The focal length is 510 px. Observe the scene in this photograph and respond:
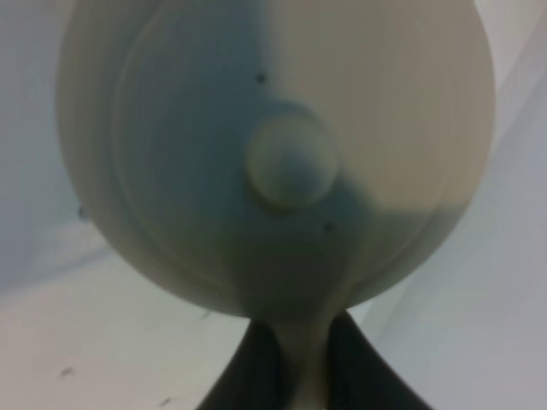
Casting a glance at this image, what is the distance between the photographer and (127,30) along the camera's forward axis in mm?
136

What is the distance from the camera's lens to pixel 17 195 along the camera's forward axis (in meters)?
0.15

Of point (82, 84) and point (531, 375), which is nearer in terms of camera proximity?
point (82, 84)

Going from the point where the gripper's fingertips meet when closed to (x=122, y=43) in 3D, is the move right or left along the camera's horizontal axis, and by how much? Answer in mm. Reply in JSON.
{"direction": "left", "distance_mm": 44}

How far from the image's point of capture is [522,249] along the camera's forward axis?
35.6 cm

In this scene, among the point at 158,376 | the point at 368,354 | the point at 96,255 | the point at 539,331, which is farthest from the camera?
the point at 539,331

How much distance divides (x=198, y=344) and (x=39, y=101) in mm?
176

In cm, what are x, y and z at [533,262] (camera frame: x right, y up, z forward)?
(18.0, -3.7, 35.7)

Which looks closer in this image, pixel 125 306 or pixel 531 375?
pixel 125 306

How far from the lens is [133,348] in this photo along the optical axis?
0.24 metres

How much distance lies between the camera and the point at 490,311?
37.3 cm

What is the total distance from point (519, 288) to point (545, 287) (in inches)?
0.68

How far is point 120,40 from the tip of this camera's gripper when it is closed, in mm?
89

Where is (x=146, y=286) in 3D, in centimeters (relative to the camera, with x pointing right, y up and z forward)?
(-5.3, -3.3, 21.9)

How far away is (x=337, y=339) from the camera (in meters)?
0.10

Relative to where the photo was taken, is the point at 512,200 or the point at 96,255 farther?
the point at 512,200

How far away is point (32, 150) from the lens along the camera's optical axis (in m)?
0.14

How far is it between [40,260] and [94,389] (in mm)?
96

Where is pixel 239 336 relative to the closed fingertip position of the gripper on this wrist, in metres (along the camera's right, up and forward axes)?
(-0.024, -0.046, 0.186)

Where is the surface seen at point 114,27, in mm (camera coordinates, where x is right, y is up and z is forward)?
(-41, 47, 136)

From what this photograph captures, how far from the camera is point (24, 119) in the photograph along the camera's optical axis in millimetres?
138

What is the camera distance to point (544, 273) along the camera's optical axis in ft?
1.17

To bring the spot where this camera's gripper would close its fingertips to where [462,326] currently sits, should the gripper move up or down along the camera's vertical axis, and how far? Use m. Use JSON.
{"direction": "down", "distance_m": 0.057}

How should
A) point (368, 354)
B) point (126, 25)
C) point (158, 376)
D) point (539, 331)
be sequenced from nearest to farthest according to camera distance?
point (368, 354) → point (126, 25) → point (158, 376) → point (539, 331)

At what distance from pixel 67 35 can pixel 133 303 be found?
0.12 meters
